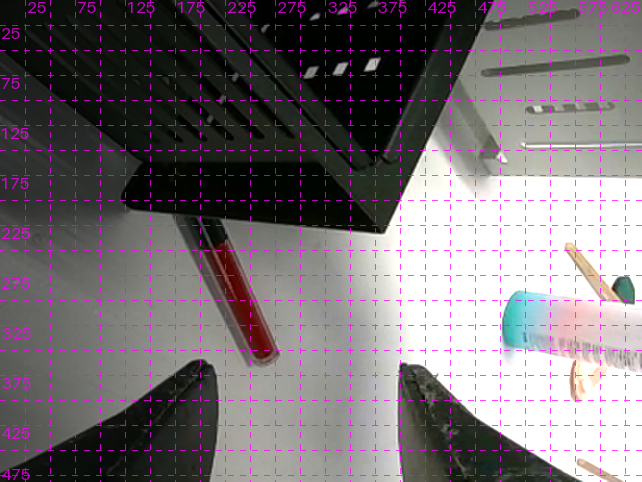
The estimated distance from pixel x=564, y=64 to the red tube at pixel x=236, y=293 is 20.0 centimetres.
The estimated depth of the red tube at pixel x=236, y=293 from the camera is 29.9 centimetres.
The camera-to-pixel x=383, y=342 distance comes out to 39.1 centimetres.
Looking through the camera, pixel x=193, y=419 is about 12.3 centimetres away.
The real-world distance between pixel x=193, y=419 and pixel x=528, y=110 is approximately 31.8 centimetres.
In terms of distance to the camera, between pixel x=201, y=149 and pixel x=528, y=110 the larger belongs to pixel x=528, y=110.
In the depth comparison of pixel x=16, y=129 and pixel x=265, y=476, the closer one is pixel x=16, y=129.
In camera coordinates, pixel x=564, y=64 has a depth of 34.3 centimetres.
